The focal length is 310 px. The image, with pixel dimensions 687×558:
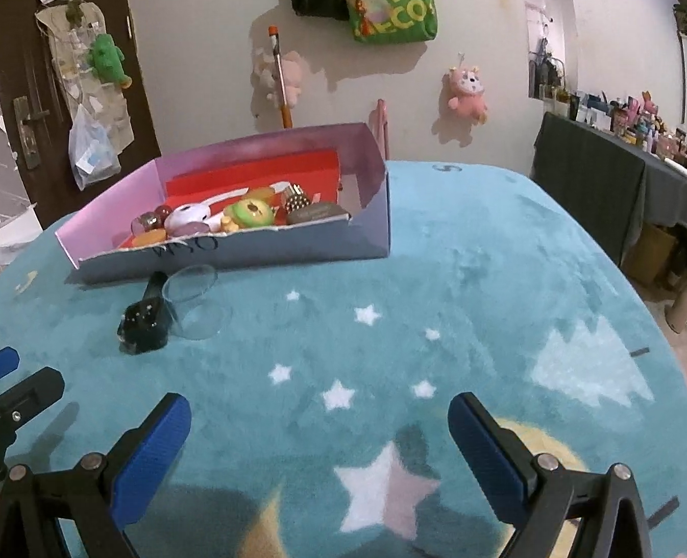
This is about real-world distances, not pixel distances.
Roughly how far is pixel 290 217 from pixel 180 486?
216mm

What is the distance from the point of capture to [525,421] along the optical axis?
119 millimetres

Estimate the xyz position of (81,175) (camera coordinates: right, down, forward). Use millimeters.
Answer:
(-846, -370, 723)

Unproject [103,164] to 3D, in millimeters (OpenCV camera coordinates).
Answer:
(-800, -418, 784)

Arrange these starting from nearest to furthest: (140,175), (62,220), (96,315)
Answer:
1. (96,315)
2. (140,175)
3. (62,220)

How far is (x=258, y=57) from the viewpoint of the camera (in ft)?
3.389

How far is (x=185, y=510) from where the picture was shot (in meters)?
0.095

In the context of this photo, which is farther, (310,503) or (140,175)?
(140,175)

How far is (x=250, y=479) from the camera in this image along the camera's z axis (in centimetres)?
11.0

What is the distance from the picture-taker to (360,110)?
3.862 ft

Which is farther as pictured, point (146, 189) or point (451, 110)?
point (451, 110)

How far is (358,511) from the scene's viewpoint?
9.8cm

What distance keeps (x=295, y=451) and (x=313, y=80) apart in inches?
52.26

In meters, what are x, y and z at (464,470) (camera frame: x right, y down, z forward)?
(0.053, 0.079, 0.107)

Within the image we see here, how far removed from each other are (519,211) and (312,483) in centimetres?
31.7

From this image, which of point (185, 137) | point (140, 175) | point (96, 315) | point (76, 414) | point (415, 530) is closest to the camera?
point (415, 530)

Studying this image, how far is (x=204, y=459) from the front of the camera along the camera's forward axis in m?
0.117

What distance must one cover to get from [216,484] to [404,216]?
0.860 ft

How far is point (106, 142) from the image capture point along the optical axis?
76.9cm

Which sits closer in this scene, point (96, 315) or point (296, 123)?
point (96, 315)

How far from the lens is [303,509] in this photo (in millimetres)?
99

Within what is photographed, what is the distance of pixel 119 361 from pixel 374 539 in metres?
0.188

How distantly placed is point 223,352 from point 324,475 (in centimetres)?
9.5
